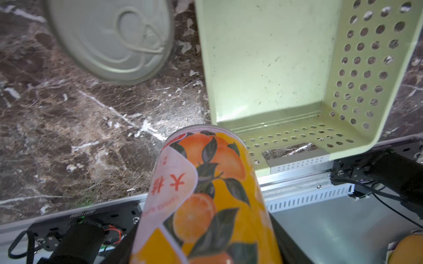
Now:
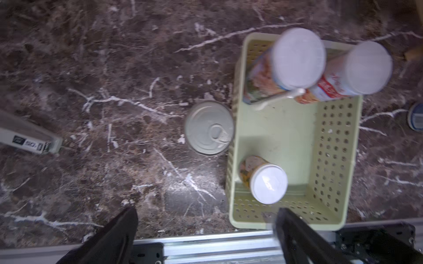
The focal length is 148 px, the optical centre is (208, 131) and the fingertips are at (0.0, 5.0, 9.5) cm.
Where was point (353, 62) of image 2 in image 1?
out of view
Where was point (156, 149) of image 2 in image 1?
[83, 92]
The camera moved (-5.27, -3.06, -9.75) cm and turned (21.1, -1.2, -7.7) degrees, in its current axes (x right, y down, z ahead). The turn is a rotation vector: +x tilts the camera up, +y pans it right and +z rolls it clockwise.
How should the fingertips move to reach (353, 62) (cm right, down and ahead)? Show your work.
In image 1: out of view, so can't triangulate
Depth by eye ≈ 20.0 cm
Right of the camera ≈ 19.7 cm
Down from the camera ≈ -8.8 cm
Offset = (right, down, depth) - fingertips = (19.7, -8.8, 20.0) - (0.0, 5.0, 9.5) = (19.7, -13.8, 10.5) cm
If I closed now, would that point be between the fingertips? no
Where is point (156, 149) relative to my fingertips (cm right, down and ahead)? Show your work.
In image 1: (83, 92)
Lens distortion: small
With the camera's turn undone = (83, 92) rotated by (-21.1, 1.2, 7.7) degrees = (96, 132)
Parallax in x = 96 - 156 = -60 px
Pixels from centre = 96 - 208 = -112 px
Depth = (focal length × move right - pixels from centre × move ahead) / parallax = (148 × (-5.27) - (-112) × (-9.75)) / (-60) = (-779.96 - 1092) / (-60) = -1871.96 / (-60) = 31.2 cm
Right of the camera ≈ -10.8 cm
Down from the camera ≈ 3.6 cm
Offset = (right, down, depth) - fingertips = (-10.8, 3.6, 31.2) - (0.0, 5.0, 9.5) = (-10.8, -1.4, 21.7) cm
If I closed now, would that point be between the fingertips? no
